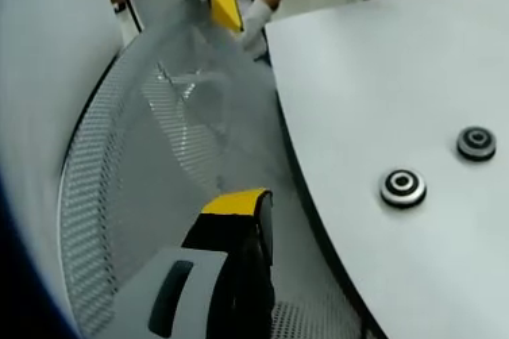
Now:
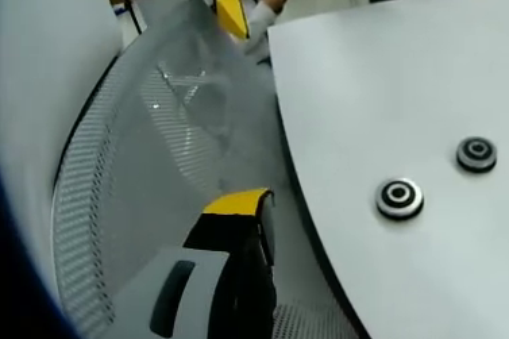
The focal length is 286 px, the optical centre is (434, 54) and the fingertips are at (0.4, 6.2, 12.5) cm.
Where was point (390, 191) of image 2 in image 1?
[394, 179]
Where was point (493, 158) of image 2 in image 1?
[492, 147]
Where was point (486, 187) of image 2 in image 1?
[486, 176]
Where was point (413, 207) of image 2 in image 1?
[416, 196]
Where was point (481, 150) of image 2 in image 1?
[481, 139]
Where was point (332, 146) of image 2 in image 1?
[334, 138]
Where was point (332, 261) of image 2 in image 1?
[337, 250]
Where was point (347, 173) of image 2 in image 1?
[350, 164]
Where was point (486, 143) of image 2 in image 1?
[486, 132]
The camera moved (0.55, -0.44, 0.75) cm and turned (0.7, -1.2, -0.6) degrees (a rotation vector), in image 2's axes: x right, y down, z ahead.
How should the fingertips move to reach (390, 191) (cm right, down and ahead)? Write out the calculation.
Same point in image 1: (394, 179)
Lens distortion: too large to triangulate
Estimated depth ~ 23.4 cm
Right of the camera ~ -3.9 cm
Down from the camera ~ 12.3 cm
From the fingertips = (right, down, depth) - fingertips = (-3.9, 12.3, 23.4) - (0.4, 6.2, 12.5) = (-4.3, 6.1, 10.9) cm
Would the fingertips close on that exact spot? no
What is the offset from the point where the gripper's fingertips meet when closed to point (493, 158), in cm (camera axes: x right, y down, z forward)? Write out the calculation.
Same point in image 1: (492, 147)
Lens distortion: small
With the camera's turn undone = (492, 147) rotated by (-0.7, 1.2, 0.6) degrees = (498, 152)
Shift in y = 152 - 158 = -6 px, too small to triangulate
Estimated depth ~ 27.5 cm
Right of the camera ~ 6.1 cm
Down from the camera ~ 10.7 cm
From the fingertips = (right, down, depth) - fingertips = (6.1, 10.7, 27.5) - (0.4, 6.2, 12.5) = (5.7, 4.5, 15.0) cm
Would the fingertips close on that exact spot? no
